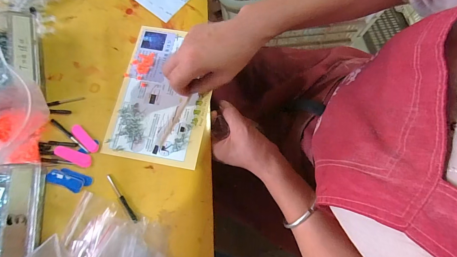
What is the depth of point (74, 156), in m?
0.36
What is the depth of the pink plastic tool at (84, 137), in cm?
37.2
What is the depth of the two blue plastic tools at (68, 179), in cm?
35.7
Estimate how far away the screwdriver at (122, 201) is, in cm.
34.9
